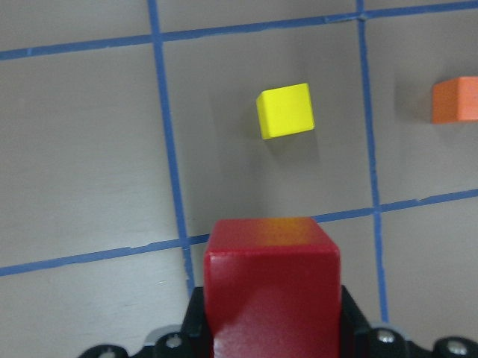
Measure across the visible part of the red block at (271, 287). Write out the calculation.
Physical size ≈ 5.2 cm
Endpoints: (205, 287), (340, 287)
Apparent size = 340 - 205 = 135 px
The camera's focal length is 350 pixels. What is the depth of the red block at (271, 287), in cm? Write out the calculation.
Depth = focal length · physical size / apparent size = 350 · 5.2 / 135 = 13.5 cm
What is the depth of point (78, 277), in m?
0.403
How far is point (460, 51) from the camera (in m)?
0.433
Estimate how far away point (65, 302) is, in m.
0.403
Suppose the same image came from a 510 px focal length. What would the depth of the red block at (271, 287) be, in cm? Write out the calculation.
Depth = focal length · physical size / apparent size = 510 · 5.2 / 135 = 19.6 cm
